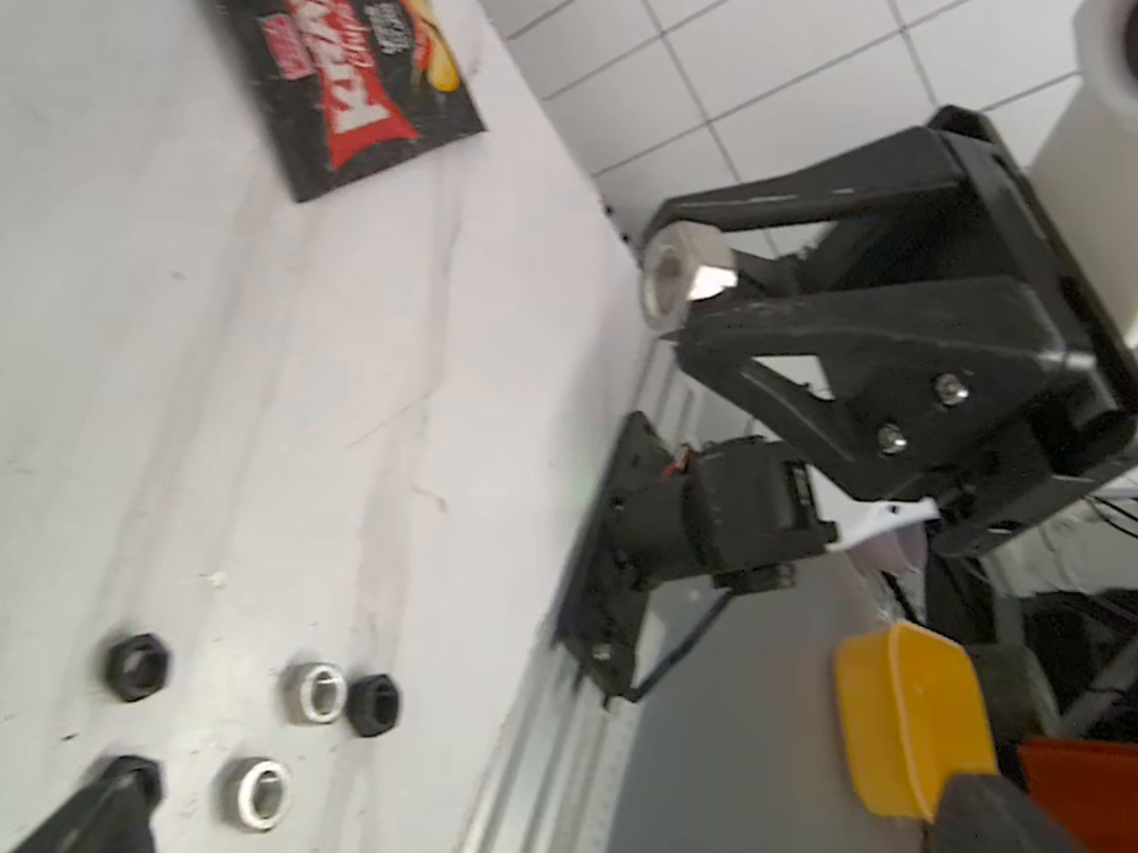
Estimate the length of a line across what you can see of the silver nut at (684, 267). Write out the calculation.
True span ≈ 2.5 cm
Edges: (641, 300), (725, 237)
Apparent span = sqrt((725 - 641)^2 + (300 - 237)^2) = 105 px
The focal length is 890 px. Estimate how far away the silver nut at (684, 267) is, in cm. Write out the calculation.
Distance = focal length * true span / apparent span = 890 * 2.5 / 105 = 21.2 cm
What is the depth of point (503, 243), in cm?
62.5
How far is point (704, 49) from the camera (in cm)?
71.9
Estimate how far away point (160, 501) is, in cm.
37.1
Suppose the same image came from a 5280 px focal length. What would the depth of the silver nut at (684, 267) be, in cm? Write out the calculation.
Distance = focal length * true span / apparent span = 5280 * 2.5 / 105 = 125.7 cm
